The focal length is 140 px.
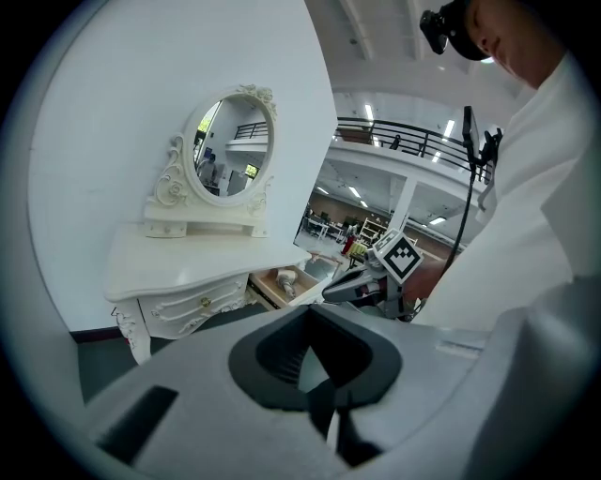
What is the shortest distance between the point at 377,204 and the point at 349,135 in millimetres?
3030

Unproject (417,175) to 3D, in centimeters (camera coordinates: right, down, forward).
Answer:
(224.0, -123.9, 220.2)

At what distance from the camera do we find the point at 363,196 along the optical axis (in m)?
5.092

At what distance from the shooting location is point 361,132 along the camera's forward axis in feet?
9.502

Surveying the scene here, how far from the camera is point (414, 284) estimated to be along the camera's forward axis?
216 millimetres

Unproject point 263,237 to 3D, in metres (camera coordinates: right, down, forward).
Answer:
(-0.273, -0.007, 0.956)

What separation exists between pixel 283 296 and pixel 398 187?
3.938 metres

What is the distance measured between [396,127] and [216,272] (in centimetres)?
427.8

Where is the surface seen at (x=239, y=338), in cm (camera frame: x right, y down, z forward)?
(-3.3, 5.2, 6.1)

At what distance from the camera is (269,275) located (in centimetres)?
78.0

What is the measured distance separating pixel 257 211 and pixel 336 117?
131.2cm

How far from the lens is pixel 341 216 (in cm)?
573.1

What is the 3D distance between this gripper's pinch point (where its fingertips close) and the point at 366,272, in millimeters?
188

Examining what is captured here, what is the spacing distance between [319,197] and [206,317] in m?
5.715

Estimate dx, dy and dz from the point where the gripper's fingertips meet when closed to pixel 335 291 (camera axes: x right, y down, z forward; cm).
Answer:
(5.4, 4.6, 14.6)

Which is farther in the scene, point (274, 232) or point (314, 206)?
point (314, 206)

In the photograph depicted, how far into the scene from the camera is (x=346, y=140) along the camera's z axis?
325.1cm

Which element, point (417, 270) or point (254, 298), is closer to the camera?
point (417, 270)

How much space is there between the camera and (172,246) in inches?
17.31

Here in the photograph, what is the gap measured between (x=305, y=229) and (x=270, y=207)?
4771 mm

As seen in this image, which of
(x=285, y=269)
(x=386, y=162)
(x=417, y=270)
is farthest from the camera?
(x=386, y=162)

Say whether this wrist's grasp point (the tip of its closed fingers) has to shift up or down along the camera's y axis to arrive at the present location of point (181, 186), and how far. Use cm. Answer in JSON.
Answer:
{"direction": "up", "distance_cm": 29.7}

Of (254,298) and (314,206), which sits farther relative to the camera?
(314,206)

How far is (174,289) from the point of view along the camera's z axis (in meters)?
0.298

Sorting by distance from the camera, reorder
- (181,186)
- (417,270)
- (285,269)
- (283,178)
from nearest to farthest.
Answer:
(417,270)
(181,186)
(285,269)
(283,178)

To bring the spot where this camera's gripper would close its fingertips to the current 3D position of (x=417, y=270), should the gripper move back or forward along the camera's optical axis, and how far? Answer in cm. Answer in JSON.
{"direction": "forward", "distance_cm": 10.8}

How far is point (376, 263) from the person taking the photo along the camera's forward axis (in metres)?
0.241
